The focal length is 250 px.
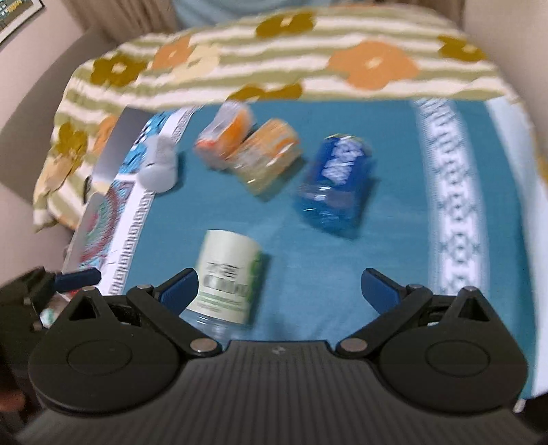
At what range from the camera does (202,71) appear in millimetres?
837

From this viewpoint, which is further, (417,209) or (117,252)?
(117,252)

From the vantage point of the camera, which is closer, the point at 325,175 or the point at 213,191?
the point at 325,175

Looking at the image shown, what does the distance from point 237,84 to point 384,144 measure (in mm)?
610

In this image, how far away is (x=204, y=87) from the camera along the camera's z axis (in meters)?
0.79

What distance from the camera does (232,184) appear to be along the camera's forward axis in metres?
0.33

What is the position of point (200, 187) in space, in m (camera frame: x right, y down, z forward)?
(-0.107, -0.032, 0.345)

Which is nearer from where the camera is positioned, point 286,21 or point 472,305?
point 472,305

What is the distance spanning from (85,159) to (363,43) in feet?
3.73

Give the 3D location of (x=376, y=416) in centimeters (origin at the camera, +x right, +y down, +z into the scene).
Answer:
(1.8, 3.8, 3.3)

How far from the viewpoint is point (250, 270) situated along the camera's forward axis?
9.17 inches

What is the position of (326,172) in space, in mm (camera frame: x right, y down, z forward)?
(45, -35, 234)

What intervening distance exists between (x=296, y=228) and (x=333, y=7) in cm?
108.4

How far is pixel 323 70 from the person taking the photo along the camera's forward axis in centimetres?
67.5

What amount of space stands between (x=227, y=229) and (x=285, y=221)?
2.79 inches

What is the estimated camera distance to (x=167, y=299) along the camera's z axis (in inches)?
3.76

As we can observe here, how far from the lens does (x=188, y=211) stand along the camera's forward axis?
332 millimetres

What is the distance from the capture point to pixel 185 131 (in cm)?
41.3

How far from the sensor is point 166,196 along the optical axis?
35.6 cm

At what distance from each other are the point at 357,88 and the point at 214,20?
121.7 cm

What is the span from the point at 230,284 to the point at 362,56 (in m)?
0.77

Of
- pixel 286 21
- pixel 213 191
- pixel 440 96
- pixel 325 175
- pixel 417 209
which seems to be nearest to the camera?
pixel 325 175

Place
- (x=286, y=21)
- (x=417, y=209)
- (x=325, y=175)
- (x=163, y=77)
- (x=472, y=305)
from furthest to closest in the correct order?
(x=163, y=77) → (x=286, y=21) → (x=417, y=209) → (x=325, y=175) → (x=472, y=305)
